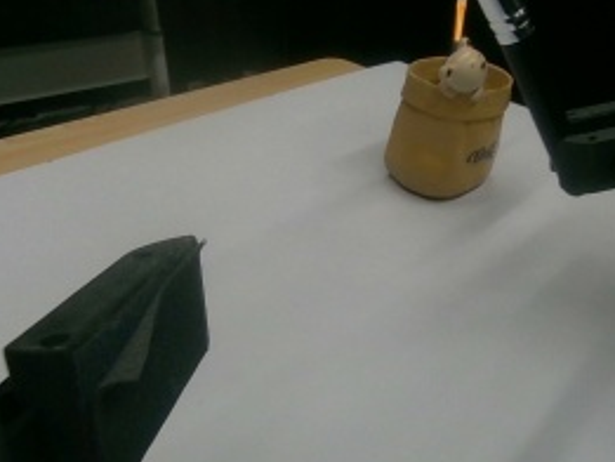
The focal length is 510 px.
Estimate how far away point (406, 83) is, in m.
0.340
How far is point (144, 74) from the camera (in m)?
1.690
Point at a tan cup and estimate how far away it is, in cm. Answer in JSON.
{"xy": [441, 147], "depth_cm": 33.8}
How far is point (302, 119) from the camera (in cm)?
46.0
